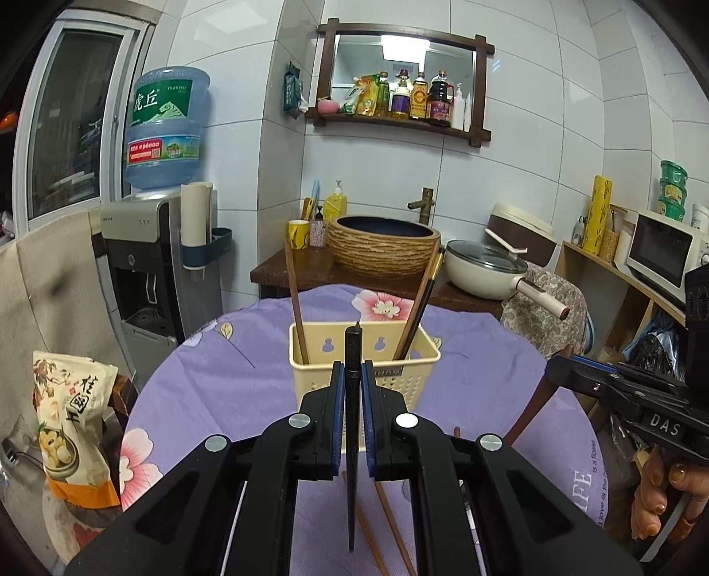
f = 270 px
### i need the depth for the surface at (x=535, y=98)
Looks like 77.0 cm.

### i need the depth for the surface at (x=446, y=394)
Looks like 40.2 cm.

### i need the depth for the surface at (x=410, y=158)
Looks like 100.9 cm.

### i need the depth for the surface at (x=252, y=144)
Looks like 69.7 cm.

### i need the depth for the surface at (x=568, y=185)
Looks like 91.0 cm.

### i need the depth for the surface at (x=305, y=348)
Looks like 27.9 cm.

